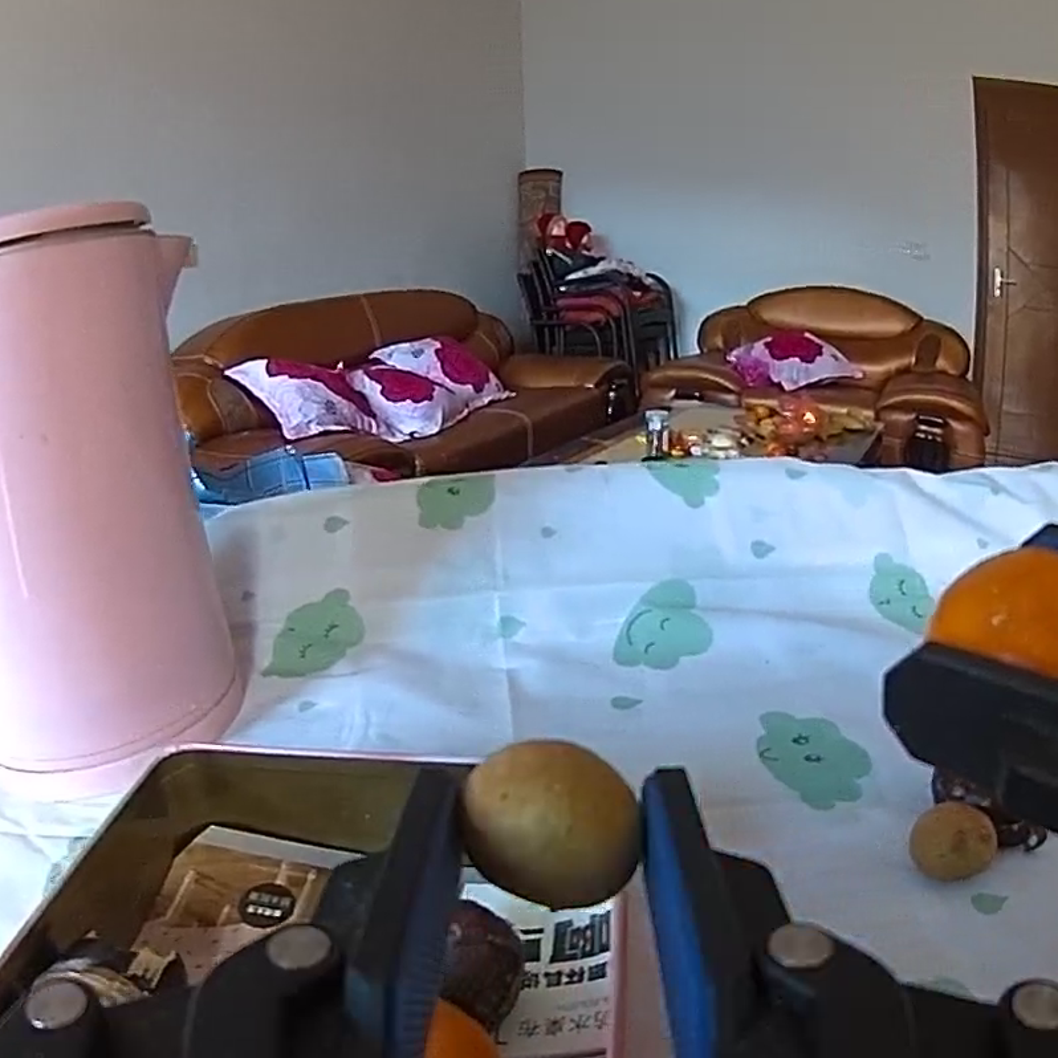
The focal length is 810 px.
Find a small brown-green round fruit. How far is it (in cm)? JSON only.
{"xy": [552, 820], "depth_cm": 10.6}
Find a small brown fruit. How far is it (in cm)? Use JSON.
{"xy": [952, 839], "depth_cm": 22.3}
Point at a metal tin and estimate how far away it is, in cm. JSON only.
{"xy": [256, 790], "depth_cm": 24.4}
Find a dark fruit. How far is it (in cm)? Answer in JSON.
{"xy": [479, 963], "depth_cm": 18.3}
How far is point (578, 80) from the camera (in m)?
4.023
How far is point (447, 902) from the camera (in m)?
0.100
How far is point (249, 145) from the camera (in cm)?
263.9
